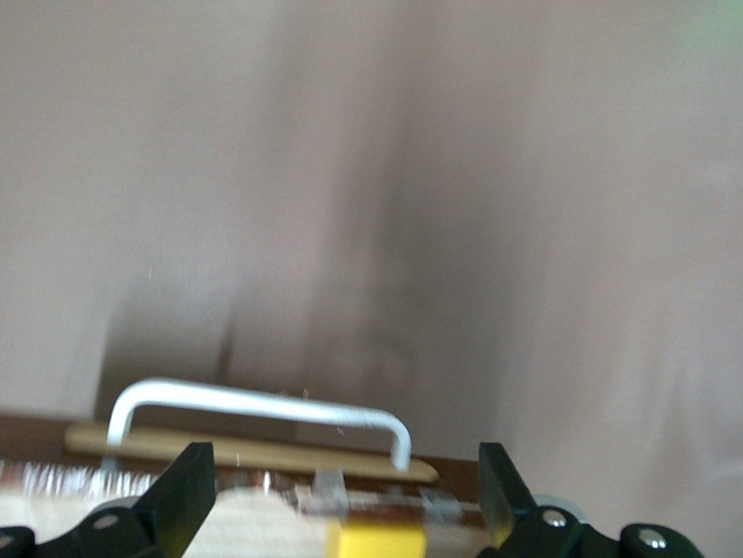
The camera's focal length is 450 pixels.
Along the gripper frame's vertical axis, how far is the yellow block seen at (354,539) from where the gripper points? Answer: 81 mm down
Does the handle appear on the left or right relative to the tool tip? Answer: Left
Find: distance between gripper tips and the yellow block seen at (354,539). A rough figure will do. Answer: Approximately 106 mm
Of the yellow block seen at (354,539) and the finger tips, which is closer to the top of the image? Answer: The finger tips
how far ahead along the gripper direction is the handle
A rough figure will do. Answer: Approximately 114 mm
